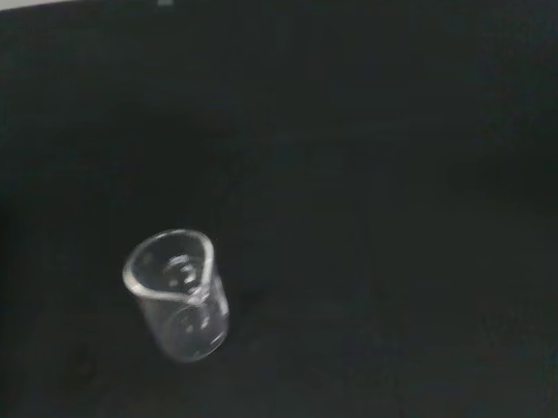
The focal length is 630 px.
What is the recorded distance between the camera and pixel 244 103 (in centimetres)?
62.7

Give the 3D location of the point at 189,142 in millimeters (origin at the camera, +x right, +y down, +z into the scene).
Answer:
(-84, -62, 593)

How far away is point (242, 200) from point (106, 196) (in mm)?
121

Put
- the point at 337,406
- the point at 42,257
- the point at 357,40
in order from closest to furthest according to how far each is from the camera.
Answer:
the point at 337,406 → the point at 42,257 → the point at 357,40

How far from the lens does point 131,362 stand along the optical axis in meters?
0.44

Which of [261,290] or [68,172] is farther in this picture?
[68,172]

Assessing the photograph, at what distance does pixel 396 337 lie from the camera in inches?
16.87

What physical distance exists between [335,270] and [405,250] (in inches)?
2.21

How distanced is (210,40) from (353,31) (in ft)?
0.53

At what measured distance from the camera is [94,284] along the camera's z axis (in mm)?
486

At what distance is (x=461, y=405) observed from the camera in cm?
39.2

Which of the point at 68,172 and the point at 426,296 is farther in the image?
the point at 68,172

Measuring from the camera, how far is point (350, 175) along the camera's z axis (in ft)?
1.77

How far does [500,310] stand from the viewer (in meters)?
0.44

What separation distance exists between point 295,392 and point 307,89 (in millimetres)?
326

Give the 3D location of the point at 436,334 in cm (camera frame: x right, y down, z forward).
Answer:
(10.6, 8.4, 42.8)

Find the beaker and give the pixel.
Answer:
(179,295)

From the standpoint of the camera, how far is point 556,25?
0.67 metres
